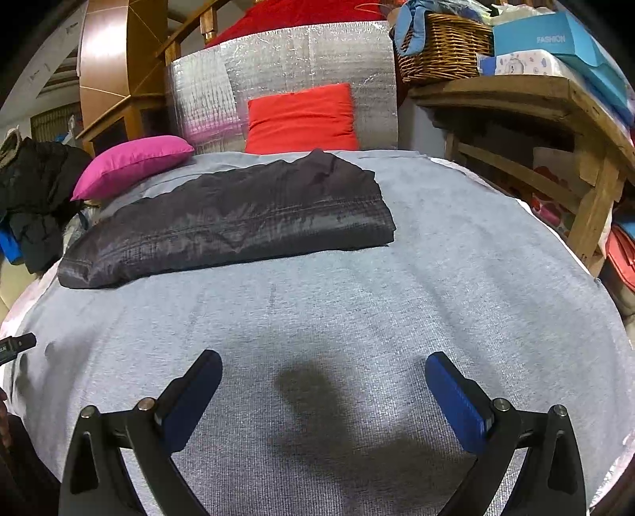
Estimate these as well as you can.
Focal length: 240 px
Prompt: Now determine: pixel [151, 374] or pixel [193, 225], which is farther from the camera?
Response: pixel [193, 225]

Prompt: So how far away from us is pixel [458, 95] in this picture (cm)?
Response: 43.3

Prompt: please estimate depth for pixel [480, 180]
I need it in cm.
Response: 42.5

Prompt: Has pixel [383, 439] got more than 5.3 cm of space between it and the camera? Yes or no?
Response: yes

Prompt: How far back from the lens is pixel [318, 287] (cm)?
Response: 19.2

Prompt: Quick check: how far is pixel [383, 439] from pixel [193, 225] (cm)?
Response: 24.7

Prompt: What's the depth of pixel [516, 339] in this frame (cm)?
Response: 13.7

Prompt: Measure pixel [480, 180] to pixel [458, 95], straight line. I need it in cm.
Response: 26.6

